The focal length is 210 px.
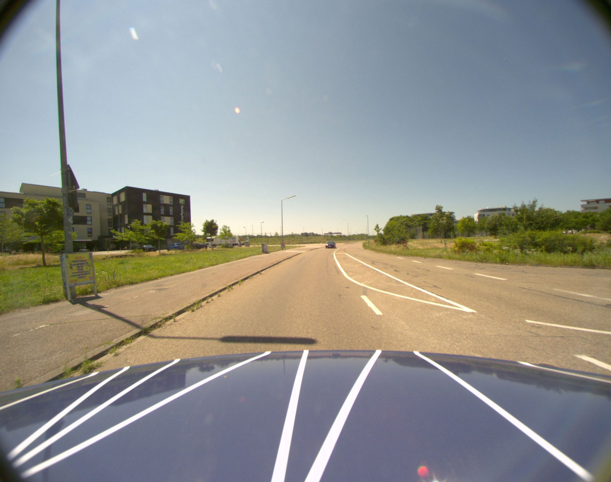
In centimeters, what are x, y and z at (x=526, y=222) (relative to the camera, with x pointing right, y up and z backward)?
(1534, 143, -1499)

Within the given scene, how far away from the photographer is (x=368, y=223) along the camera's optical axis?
197ft

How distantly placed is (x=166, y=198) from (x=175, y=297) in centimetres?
6685

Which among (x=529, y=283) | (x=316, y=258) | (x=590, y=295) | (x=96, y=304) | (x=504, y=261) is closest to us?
(x=96, y=304)

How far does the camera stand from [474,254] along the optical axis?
1607cm

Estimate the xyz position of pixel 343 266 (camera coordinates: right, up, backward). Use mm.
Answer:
(2368, -1503, -13913)

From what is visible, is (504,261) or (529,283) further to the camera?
(504,261)

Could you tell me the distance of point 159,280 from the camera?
9.13 m

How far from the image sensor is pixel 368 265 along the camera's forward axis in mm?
14746

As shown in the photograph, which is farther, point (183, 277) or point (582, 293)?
point (183, 277)

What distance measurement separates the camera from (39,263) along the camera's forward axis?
55.2 feet

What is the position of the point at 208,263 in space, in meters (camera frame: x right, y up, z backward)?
(-6.78, -1.38, -14.90)

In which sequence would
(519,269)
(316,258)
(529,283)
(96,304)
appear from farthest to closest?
(316,258), (519,269), (529,283), (96,304)

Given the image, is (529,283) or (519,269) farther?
(519,269)

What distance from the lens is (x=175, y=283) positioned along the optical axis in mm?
8903

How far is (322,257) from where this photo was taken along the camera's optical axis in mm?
20912

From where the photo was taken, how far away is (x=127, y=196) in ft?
178

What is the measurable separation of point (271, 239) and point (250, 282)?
71827mm

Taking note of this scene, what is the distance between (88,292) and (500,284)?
46.1 ft

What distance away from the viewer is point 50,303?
550cm

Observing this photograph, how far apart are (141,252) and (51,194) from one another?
168ft

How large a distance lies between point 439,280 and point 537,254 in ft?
31.9

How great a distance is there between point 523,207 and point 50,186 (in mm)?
86406
